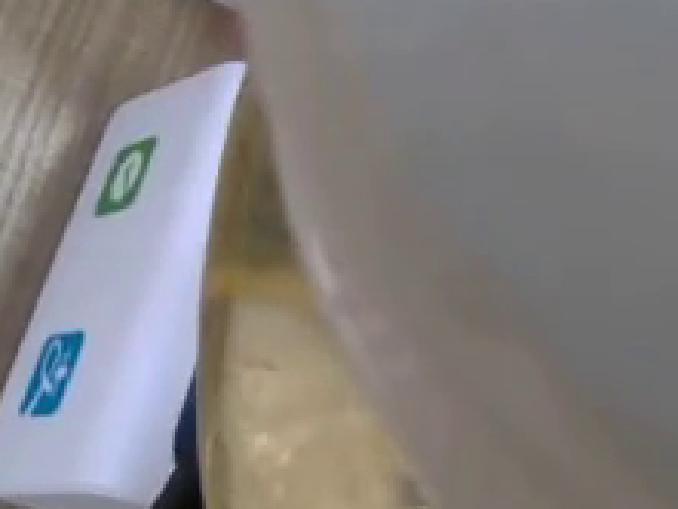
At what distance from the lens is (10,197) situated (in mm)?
238

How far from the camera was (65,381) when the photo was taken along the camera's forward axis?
204mm

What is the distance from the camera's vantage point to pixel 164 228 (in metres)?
0.206

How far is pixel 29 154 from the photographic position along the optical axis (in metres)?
0.242

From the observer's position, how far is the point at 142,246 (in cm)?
20.8

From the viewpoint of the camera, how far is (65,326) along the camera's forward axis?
21.3cm

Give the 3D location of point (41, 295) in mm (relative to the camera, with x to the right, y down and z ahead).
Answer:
(-64, 10, 237)

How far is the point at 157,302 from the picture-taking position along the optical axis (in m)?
0.197

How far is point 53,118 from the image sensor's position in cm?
24.7

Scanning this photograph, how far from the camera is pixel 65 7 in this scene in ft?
0.832
